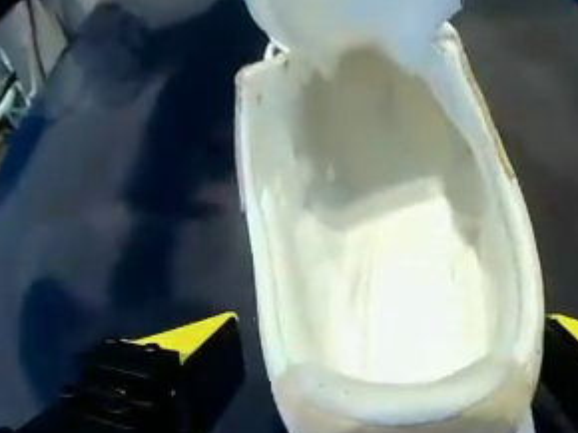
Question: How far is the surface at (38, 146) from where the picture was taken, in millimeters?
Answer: 392

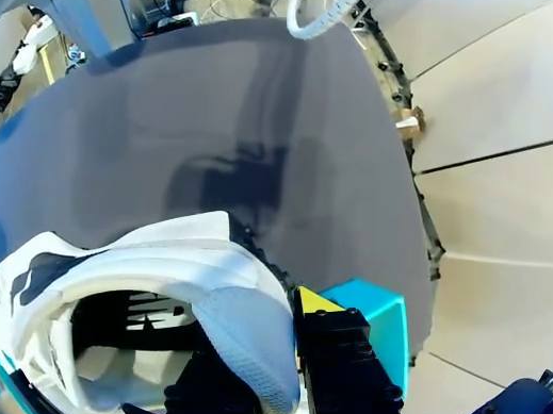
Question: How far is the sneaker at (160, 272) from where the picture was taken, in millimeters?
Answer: 71

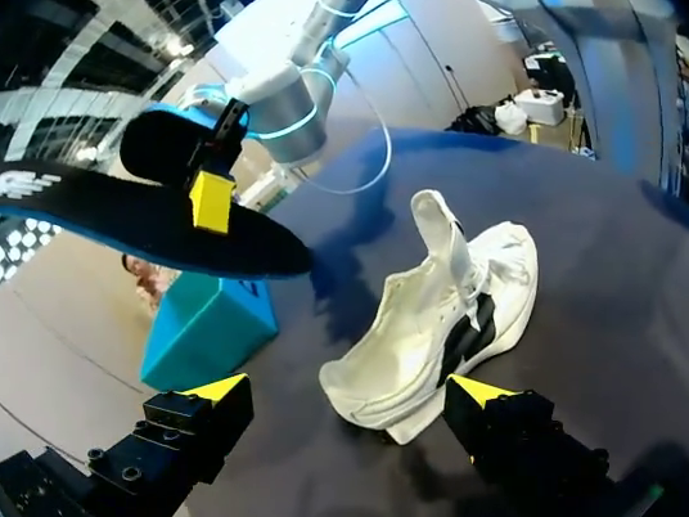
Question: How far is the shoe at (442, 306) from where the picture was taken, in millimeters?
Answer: 200

